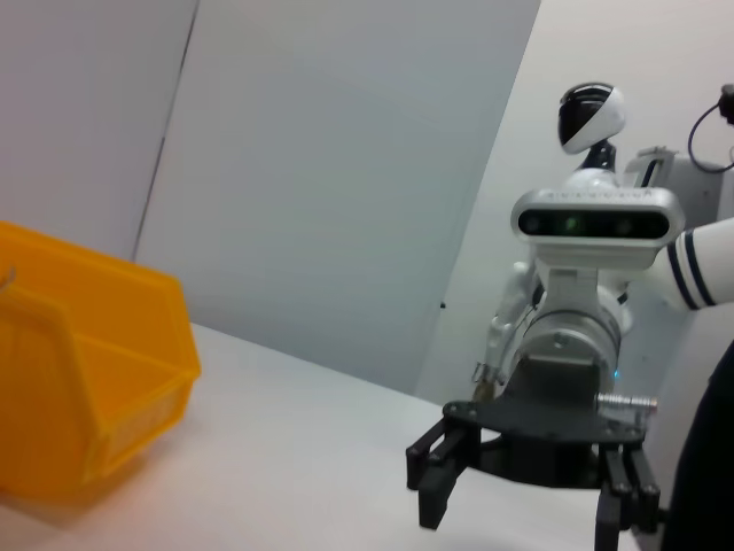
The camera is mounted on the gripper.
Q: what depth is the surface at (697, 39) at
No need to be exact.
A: Approx. 97 in.
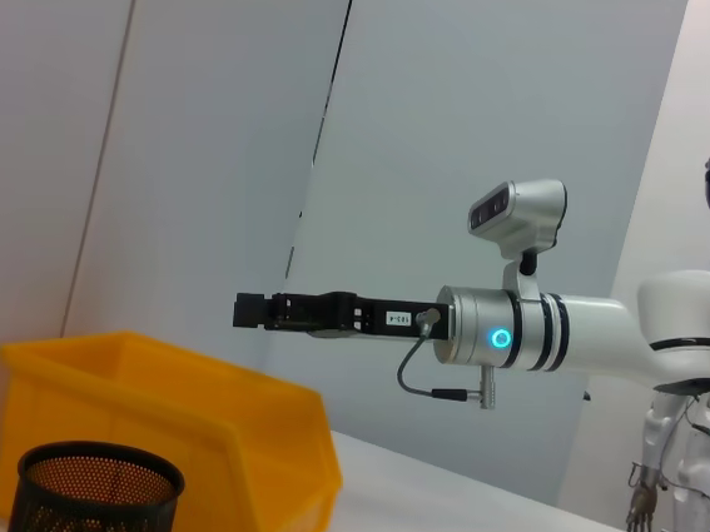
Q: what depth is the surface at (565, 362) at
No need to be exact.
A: Approx. 24 in.
